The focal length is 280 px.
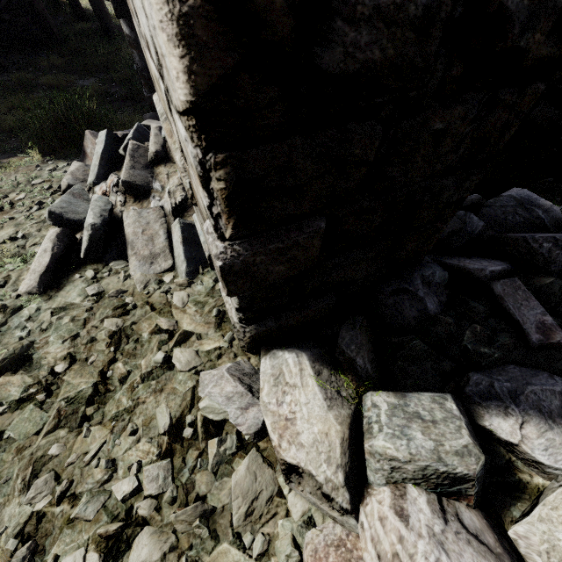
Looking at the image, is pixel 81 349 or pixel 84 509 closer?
pixel 84 509

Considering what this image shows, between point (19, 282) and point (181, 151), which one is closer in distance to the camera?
point (181, 151)

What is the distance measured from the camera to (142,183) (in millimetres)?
2939

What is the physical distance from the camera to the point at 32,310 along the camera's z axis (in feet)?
7.40

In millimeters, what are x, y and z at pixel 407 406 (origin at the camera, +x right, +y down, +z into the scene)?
(581, 577, 1295)

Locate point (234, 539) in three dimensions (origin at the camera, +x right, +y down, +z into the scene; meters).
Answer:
(-0.22, 1.21, 1.31)

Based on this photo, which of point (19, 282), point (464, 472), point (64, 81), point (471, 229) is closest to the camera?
point (464, 472)

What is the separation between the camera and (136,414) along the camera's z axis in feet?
5.57

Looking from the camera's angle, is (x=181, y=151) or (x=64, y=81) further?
(x=64, y=81)

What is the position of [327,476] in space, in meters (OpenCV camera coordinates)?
(0.21, 0.88, 1.26)

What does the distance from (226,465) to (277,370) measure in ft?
1.88

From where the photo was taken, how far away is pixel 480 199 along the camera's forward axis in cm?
261

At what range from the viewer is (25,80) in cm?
843

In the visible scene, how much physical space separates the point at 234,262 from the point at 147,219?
2116 millimetres

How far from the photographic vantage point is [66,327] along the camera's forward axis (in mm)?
2143

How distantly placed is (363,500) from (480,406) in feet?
2.27

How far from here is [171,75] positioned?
0.62 meters

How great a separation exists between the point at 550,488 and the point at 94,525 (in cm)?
201

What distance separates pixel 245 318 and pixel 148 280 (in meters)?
1.41

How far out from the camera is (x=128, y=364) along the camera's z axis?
6.32 feet

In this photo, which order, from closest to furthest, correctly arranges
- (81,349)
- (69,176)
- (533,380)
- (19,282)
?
(533,380)
(81,349)
(19,282)
(69,176)

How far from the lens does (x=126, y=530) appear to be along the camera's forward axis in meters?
1.33

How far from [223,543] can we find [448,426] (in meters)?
1.15
